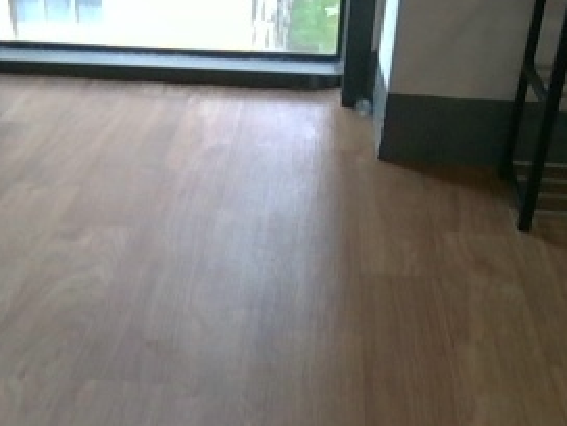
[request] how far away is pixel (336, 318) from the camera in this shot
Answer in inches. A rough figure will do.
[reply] Approximately 39 inches
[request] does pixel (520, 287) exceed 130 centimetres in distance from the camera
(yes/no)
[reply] No
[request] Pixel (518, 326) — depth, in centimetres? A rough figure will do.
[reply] Approximately 98 centimetres
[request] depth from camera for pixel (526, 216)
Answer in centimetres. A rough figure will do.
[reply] Approximately 120 centimetres
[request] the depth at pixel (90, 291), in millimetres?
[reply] Approximately 1015 millimetres
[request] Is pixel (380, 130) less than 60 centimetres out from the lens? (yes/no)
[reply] No
